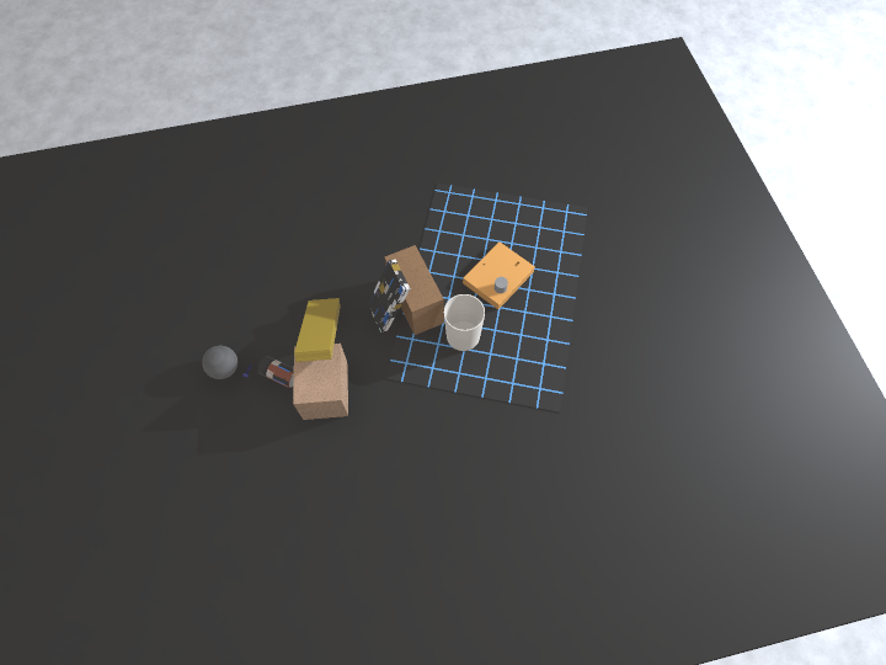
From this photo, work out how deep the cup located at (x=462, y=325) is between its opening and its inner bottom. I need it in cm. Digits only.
9
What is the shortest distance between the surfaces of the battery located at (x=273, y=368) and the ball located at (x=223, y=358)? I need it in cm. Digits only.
4
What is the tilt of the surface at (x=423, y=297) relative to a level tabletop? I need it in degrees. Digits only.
0
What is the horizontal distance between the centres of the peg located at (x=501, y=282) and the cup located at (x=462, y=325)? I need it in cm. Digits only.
11
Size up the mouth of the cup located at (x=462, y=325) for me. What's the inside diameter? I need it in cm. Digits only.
6
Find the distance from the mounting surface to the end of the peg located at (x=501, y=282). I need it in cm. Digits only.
2
